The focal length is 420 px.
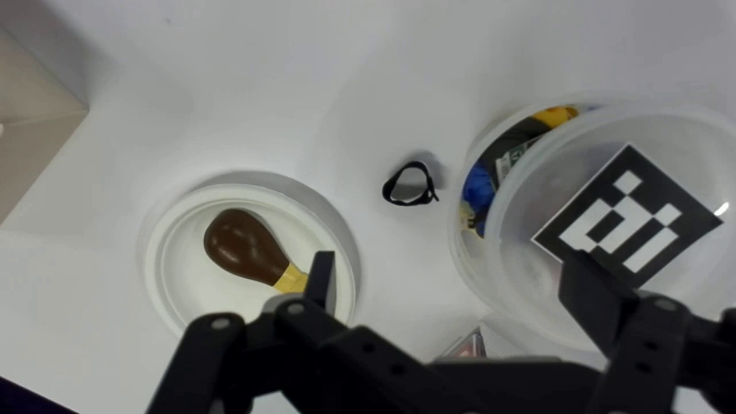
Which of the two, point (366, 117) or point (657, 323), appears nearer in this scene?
point (657, 323)

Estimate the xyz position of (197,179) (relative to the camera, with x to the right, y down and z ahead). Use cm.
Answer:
(-11.9, -2.1, 29.0)

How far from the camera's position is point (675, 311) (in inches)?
4.44

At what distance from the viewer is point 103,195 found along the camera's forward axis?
302 mm

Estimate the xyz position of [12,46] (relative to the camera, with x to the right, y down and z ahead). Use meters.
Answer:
(-0.219, -0.100, 0.259)

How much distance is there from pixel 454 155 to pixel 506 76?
0.181 feet

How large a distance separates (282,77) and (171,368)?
20.3cm

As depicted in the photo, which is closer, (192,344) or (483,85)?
(192,344)

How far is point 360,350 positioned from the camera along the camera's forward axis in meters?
0.090

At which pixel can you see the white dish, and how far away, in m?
[190, 282], 0.317 m

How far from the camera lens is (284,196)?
272 mm

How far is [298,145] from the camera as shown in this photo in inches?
10.80

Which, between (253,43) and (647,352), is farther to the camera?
(253,43)

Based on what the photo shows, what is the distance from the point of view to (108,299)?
0.338 metres

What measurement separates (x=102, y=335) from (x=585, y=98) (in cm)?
40.4

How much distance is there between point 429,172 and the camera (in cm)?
27.4

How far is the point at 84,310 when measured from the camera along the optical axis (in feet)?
1.131

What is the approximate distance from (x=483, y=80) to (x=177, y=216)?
0.217 m
